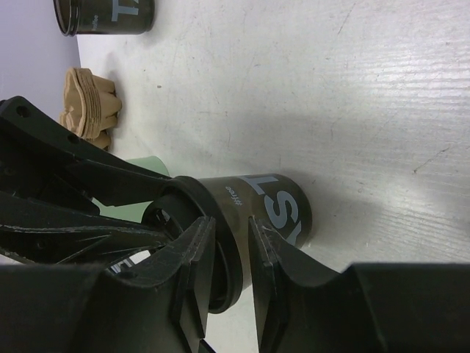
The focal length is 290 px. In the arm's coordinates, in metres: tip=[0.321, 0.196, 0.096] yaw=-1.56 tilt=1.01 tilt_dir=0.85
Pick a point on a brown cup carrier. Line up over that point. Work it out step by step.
Brown cup carrier: at (92, 106)
Spot straight below the gripper: (328, 180)
Gap right in the picture ≈ -0.395 m
Gap up in the picture ≈ 0.043 m
Picture right, in the arm's axes = (cos(yaw), sin(yaw)) = (cos(-1.56), sin(-1.56)) = (0.011, -1.000)
Picture up, in the arm's axes = (-sin(yaw), cos(yaw)) = (1.000, 0.011)
Move = gap right × picture right + gap up × picture up = -0.395 × (0.011, -1.000) + 0.043 × (1.000, 0.011) = (0.039, 0.395) m
Target = tip + move = (0.321, 0.196) + (0.039, 0.395) = (0.360, 0.591) m
Length of the move = √(0.039² + 0.395²) = 0.397 m
Already lined up (within 0.02 m)? 0.397 ≥ 0.02, so no
